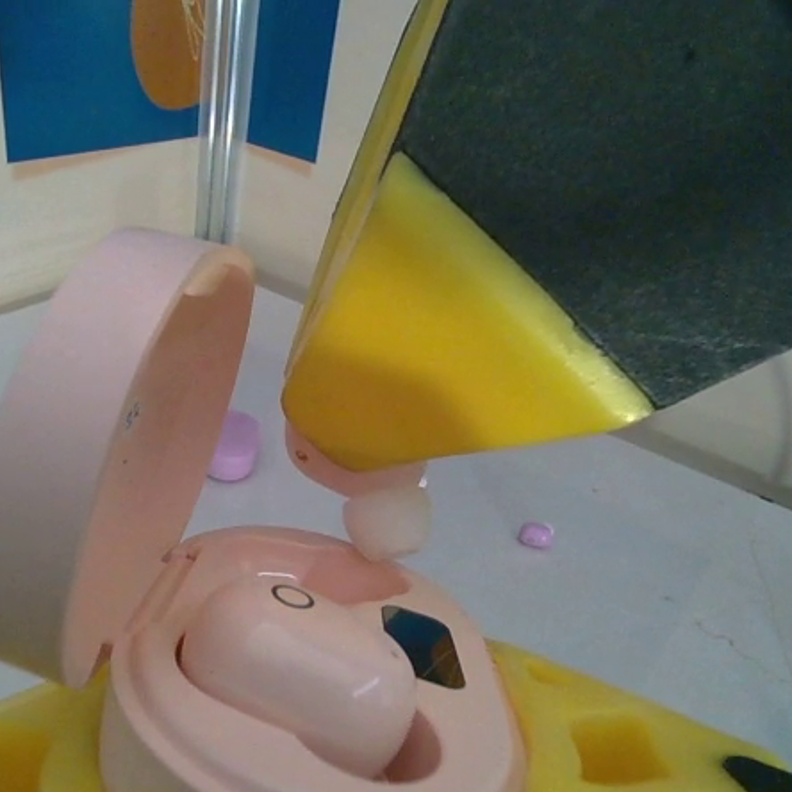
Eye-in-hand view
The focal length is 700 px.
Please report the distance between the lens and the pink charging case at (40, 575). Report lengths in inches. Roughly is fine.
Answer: 2 inches.
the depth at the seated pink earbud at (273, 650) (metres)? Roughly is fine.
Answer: 0.06 metres.
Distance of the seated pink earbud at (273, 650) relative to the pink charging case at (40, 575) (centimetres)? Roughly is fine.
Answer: 2 centimetres.
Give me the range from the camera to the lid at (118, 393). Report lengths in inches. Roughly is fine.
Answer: 2 inches.
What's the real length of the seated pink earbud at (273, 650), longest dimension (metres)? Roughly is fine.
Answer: 0.02 metres.
